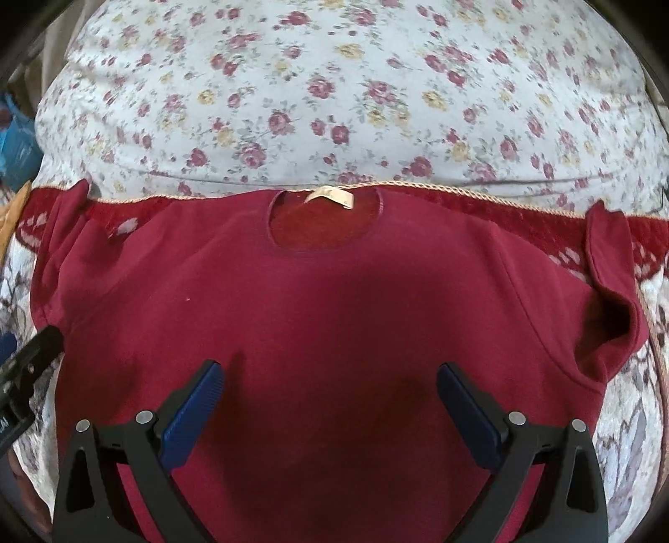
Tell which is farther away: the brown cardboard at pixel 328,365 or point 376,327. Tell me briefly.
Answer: No brown cardboard in view, so I can't say.
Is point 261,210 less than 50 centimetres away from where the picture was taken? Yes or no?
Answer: yes
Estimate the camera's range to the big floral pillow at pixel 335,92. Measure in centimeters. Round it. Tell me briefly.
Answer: The z-distance from the camera to the big floral pillow at pixel 335,92 is 21 centimetres.
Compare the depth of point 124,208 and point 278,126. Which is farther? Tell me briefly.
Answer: Comparing point 124,208 with point 278,126, the object at greater depth is point 124,208.
